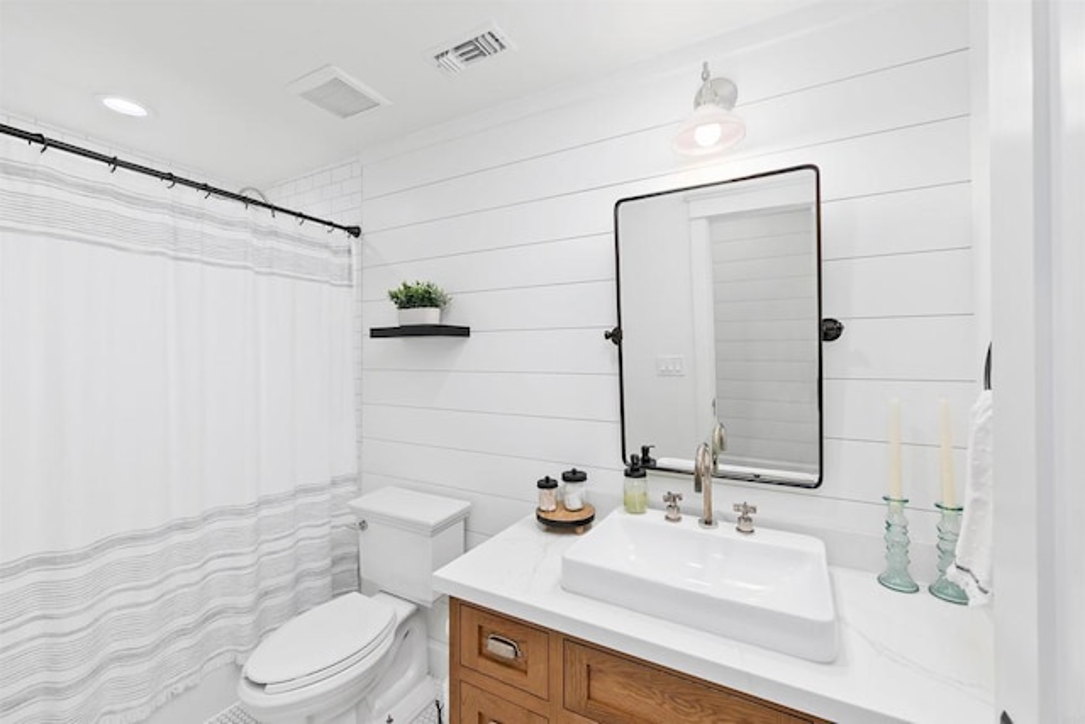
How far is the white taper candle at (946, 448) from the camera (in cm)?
109.5
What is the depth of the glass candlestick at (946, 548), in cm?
110.1
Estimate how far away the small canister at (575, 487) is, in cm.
155.7
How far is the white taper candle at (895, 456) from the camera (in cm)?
115.9
